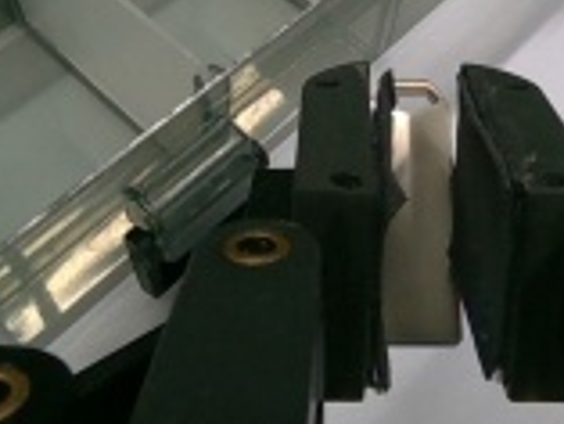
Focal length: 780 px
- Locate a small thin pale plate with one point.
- (422,242)
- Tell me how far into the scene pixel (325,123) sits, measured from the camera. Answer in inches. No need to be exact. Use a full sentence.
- The photo places pixel (325,123) at a depth of 3in.
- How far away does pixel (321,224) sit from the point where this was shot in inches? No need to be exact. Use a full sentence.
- Pixel (321,224) is at a depth of 3in.
